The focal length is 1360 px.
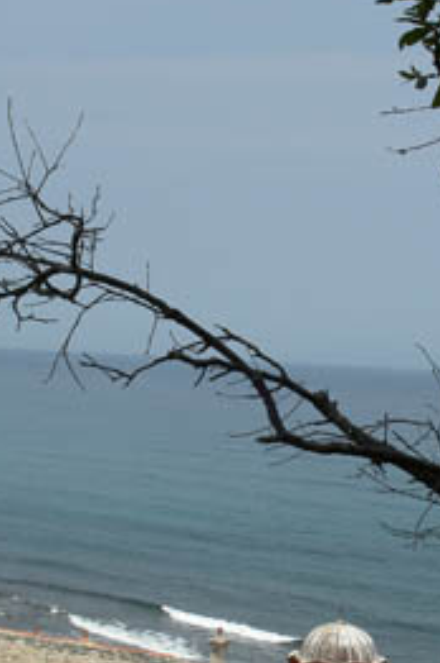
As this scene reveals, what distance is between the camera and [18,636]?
47648mm

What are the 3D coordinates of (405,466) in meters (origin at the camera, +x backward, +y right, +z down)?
(-3.23, 0.44, 0.32)

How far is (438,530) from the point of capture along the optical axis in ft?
9.92

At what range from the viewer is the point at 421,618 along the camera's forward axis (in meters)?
66.2

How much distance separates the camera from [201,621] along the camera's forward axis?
67652 mm

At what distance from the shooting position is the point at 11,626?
65.4m

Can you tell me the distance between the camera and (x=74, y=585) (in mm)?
75325

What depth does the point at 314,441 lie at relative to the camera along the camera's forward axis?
3.23 meters

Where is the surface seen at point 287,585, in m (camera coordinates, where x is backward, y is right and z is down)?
(-74.22, 3.68, 14.00)

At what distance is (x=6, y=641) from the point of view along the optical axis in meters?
46.4

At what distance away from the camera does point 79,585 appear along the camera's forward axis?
7550 cm
